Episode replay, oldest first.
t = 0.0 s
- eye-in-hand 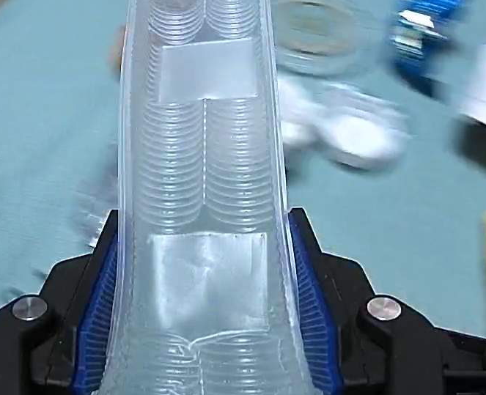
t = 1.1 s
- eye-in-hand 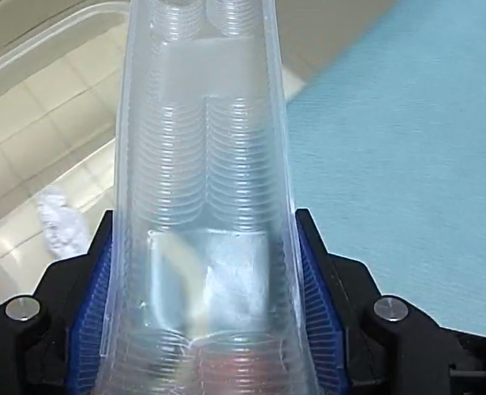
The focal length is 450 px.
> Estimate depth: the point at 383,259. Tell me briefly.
Somewhere near 0.137 meters.
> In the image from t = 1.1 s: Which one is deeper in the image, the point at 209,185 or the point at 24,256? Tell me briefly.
The point at 24,256, by depth.
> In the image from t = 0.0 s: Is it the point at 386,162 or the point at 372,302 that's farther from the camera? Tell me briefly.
the point at 386,162
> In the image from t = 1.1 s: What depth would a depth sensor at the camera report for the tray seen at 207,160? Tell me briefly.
Roughly 0.141 meters from the viewpoint.
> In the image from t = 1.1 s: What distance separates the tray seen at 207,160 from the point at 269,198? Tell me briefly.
Somewhere around 0.023 meters.
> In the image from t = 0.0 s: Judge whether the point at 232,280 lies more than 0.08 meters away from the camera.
Yes
